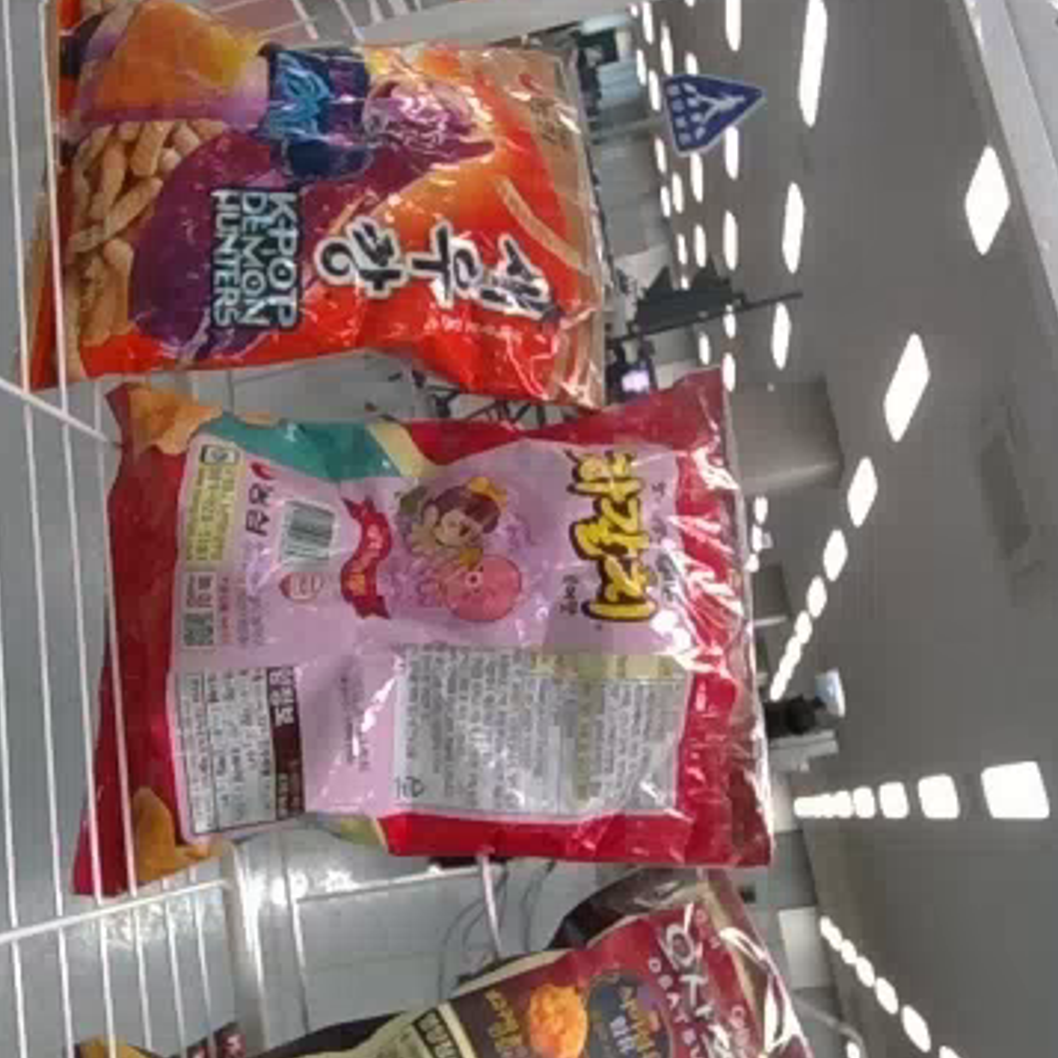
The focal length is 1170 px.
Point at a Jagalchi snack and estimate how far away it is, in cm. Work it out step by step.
Pixel: (443, 629)
Endpoints: (114, 639), (745, 615)
Apparent span = sqrt((745 - 114)**2 + (639 - 615)**2) = 631 px
Real span ~ 21.9 cm
Depth = focal length * real span / apparent span = 1170 * 21.9 / 631 = 40.6 cm
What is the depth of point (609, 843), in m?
0.404
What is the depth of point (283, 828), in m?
0.384
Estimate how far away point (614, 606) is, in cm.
39.3
